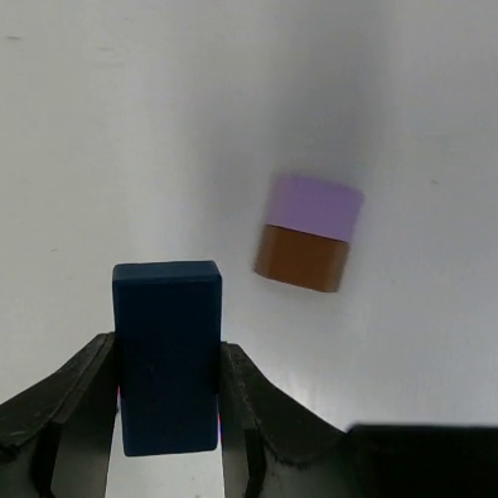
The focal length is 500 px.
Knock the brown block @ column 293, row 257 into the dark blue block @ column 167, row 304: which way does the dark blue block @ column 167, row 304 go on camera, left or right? left
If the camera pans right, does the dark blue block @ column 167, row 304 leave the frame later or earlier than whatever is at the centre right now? earlier
